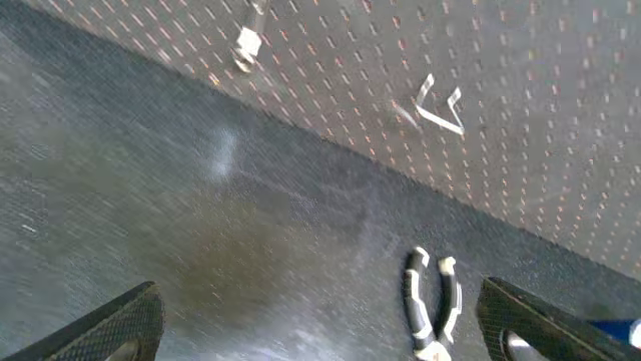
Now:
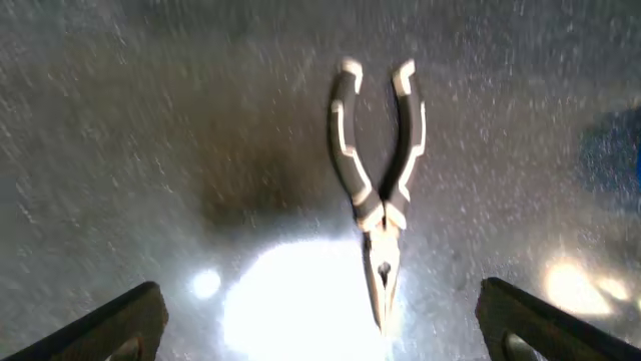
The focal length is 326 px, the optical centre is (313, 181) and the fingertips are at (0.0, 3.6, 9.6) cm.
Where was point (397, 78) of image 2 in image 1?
[442, 264]
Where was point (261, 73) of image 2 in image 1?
[369, 241]
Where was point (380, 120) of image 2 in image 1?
[431, 287]
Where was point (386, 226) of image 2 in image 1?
[438, 358]
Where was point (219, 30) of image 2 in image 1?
[351, 211]
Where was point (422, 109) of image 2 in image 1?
[457, 286]
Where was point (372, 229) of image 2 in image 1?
[428, 358]
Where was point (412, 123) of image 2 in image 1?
[451, 292]
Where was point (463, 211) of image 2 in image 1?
out of view
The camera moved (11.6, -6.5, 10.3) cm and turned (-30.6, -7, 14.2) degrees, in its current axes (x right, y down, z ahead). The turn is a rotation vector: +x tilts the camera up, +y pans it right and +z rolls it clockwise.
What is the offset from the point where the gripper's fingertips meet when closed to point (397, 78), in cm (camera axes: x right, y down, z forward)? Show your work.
In image 1: (442, 264)
Lens distortion: small
With the camera's turn undone = (442, 264) rotated by (30.6, 7, -14.2) degrees = (492, 43)
Parallax in x = 492 - 397 = 95 px
Pixels from centre = 492 - 313 = 179 px
Depth = (focal length · move right - pixels from centre · move ahead) / parallax = (326 · 11.6 - 179 · 10.3) / 95 = (3781.6 - 1843.7) / 95 = 1937.9 / 95 = 20.4 cm
Right of the camera = (x - centre x) · depth / focal length = (397 - 313) · 20.4 / 326 = 5.3 cm
Down from the camera = (y - centre y) · depth / focal length = (78 - 181) · 20.4 / 326 = -6.4 cm
From the fingertips = (right, down, depth) - fingertips = (5.3, -6.4, 20.4) - (0.0, 3.6, 9.6) = (5.3, -10.0, 10.8) cm
Between the fingers? no
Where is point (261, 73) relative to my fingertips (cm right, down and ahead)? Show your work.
In image 1: (369, 241)
Lens distortion: small
With the camera's turn undone = (369, 241) rotated by (30.6, 7, -14.2) degrees = (408, 39)
Parallax in x = 408 - 261 = 147 px
Pixels from centre = 408 - 313 = 95 px
Depth = (focal length · move right - pixels from centre · move ahead) / parallax = (326 · 11.6 - 95 · 10.3) / 147 = (3781.6 - 978.5) / 147 = 2803.1 / 147 = 19.1 cm
Right of the camera = (x - centre x) · depth / focal length = (261 - 313) · 19.1 / 326 = -3.0 cm
Down from the camera = (y - centre y) · depth / focal length = (73 - 181) · 19.1 / 326 = -6.3 cm
From the fingertips = (right, down, depth) - fingertips = (-3.0, -6.3, 19.1) - (0.0, 3.6, 9.6) = (-3.0, -9.9, 9.5) cm
Between the fingers? no
